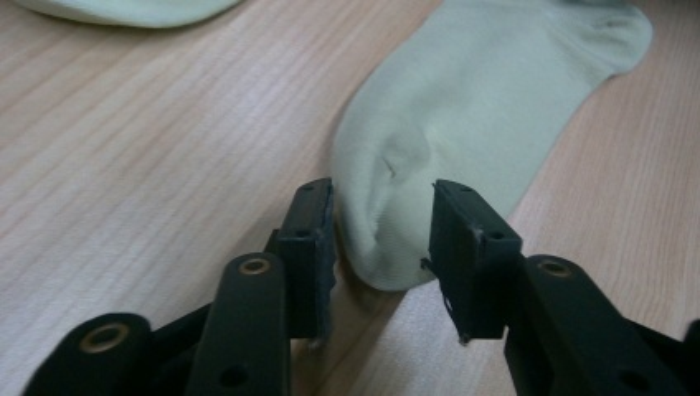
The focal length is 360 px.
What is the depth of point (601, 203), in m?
0.141
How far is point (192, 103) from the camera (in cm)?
12.2
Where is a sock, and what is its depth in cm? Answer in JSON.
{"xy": [459, 111], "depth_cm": 14.1}
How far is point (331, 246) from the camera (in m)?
0.088
